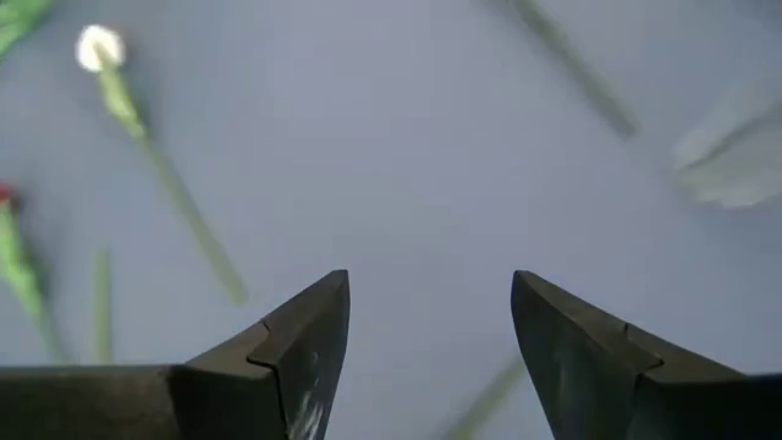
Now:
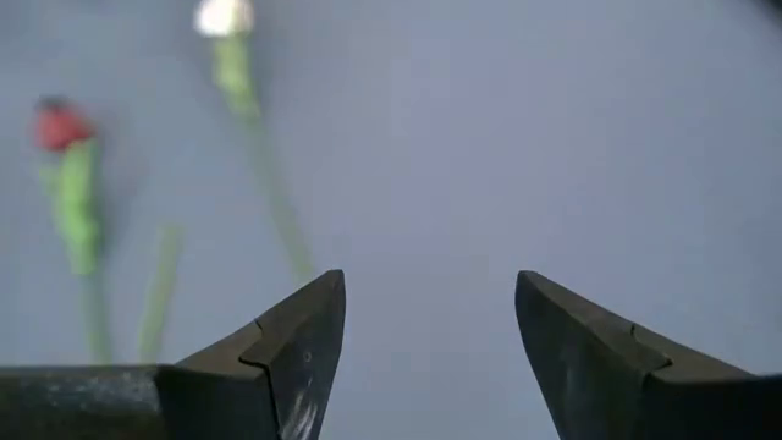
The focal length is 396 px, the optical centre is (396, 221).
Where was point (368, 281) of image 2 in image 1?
[266, 250]
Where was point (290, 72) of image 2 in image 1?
[167, 84]
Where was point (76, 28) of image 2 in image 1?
out of view
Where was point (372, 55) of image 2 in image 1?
[234, 45]
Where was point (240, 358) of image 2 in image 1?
on the gripper
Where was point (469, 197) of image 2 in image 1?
[339, 148]
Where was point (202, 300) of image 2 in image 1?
[134, 308]
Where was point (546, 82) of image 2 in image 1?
[390, 18]
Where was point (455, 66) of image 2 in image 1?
[307, 31]
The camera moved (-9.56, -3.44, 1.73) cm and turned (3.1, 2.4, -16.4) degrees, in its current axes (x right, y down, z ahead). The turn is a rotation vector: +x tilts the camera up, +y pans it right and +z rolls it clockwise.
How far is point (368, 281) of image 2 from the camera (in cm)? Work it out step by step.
In image 1: (266, 250)
Lens distortion: small
Without the rotation = (266, 250) rotated by (-3.1, -2.4, 16.4) degrees = (241, 231)
Disparity in x = 241 - 368 = -127 px
Pixels from centre = 241 - 396 = -155 px
Depth = (focal length * move right - pixels from centre * move ahead) / disparity = (396 * (-9.56) - (-155) * 1.73) / (-127) = (-3785.76 - (-268.15)) / (-127) = -3517.61 / (-127) = 27.7 cm
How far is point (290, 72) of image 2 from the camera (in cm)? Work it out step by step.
In image 1: (167, 84)
Lens distortion: small
Without the rotation = (167, 84) rotated by (-3.1, -2.4, 16.4) degrees = (195, 43)
Disparity in x = 195 - 290 = -95 px
Pixels from centre = 195 - 396 = -201 px
Depth = (focal length * move right - pixels from centre * move ahead) / disparity = (396 * (-9.56) - (-201) * 1.73) / (-95) = (-3785.76 - (-347.73)) / (-95) = -3438.03 / (-95) = 36.2 cm
